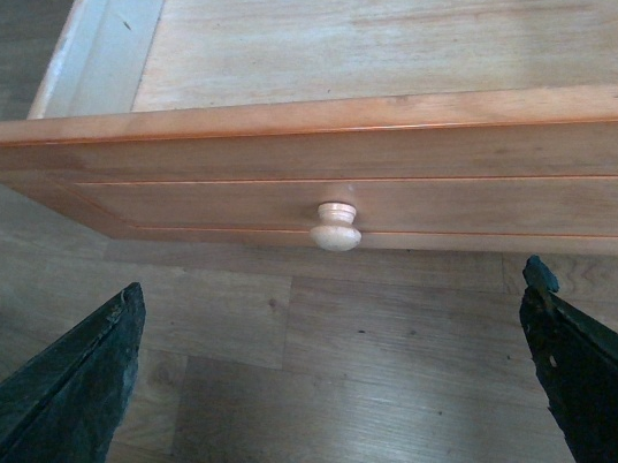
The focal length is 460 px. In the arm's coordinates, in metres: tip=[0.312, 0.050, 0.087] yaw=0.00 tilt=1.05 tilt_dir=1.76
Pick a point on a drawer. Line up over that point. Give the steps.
Drawer: at (437, 71)
Spot straight below the gripper: (419, 411)
Error right in the image ≈ 0.047 m
Error up in the image ≈ 0.175 m
Image right, in the arm's axes = (cos(yaw), sin(yaw)) = (cos(0.00), sin(0.00)) = (1.000, 0.000)
Image up, in the arm's axes = (-sin(yaw), cos(yaw)) = (0.000, 1.000)
Move = error right * image right + error up * image up = 0.047 * (1.000, 0.000) + 0.175 * (0.000, 1.000) = (0.047, 0.175) m
Target = tip + move = (0.312, 0.050) + (0.047, 0.175) = (0.359, 0.225) m
Distance to move = sqrt(0.047^2 + 0.175^2) = 0.181 m
Lined up to begin with (within 0.02 m)? 0.181 >= 0.02, so no
